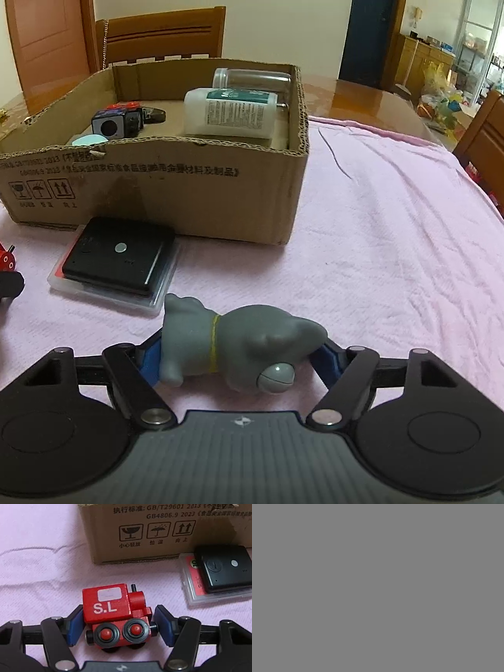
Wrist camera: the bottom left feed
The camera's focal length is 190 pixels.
Q1. How far back from the lens is the red toy train located at (x=116, y=617) in cm?
A1. 12.8

Q2. how wide would u say the red toy train located at (x=116, y=617) is
Use cm.
A2. 4.9

